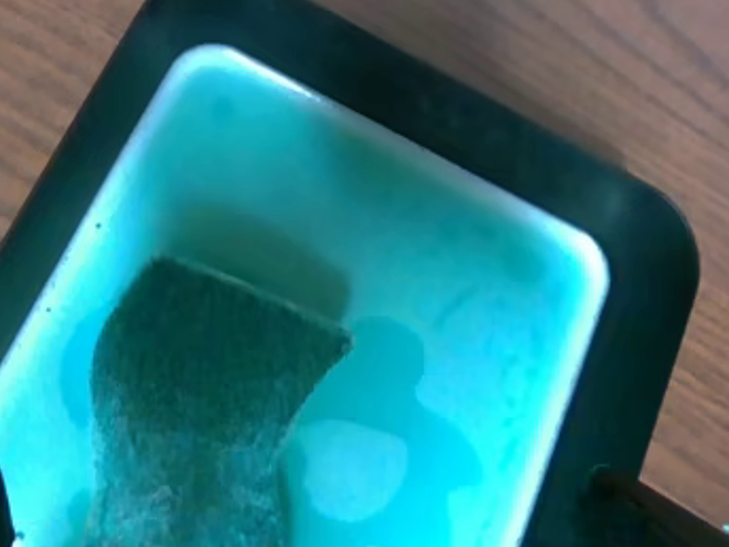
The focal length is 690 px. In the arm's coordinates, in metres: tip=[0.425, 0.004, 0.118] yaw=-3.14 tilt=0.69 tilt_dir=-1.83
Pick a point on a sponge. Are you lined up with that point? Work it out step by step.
Sponge: pixel (215, 359)
Where the gripper would land if lowered vertically: (218, 452)
Error right in the image ≈ -0.002 m
Error up in the image ≈ 0.024 m
Image right, in the arm's axes = (cos(yaw), sin(yaw)) = (cos(-3.14), sin(-3.14)) = (-1.000, -0.002)
Image up, in the arm's axes = (-sin(yaw), cos(yaw)) = (0.002, -1.000)
Move = error right × image right + error up × image up = -0.002 × (-1.000, -0.002) + 0.024 × (0.002, -1.000) = (0.002, -0.024) m
Target = tip + move = (0.425, 0.004) + (0.002, -0.024) = (0.427, -0.020) m
Distance to move = √(0.002² + (-0.024)²) = 0.024 m
Lined up (within 0.02 m)? 0.024 ≥ 0.02, so no
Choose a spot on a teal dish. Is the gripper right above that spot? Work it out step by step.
Teal dish: pixel (276, 153)
Where the gripper would land if lowered vertically: (218, 452)
Error right in the image ≈ 0.019 m
Error up in the image ≈ 0.094 m
Image right, in the arm's axes = (cos(yaw), sin(yaw)) = (cos(-3.14), sin(-3.14)) = (-1.000, -0.002)
Image up, in the arm's axes = (-sin(yaw), cos(yaw)) = (0.002, -1.000)
Move = error right × image right + error up × image up = 0.019 × (-1.000, -0.002) + 0.094 × (0.002, -1.000) = (-0.019, -0.094) m
Target = tip + move = (0.425, 0.004) + (-0.019, -0.094) = (0.406, -0.090) m
Distance to move = √((-0.019)² + (-0.094)²) = 0.096 m
Lined up (within 0.02 m)? 0.096 ≥ 0.02, so no
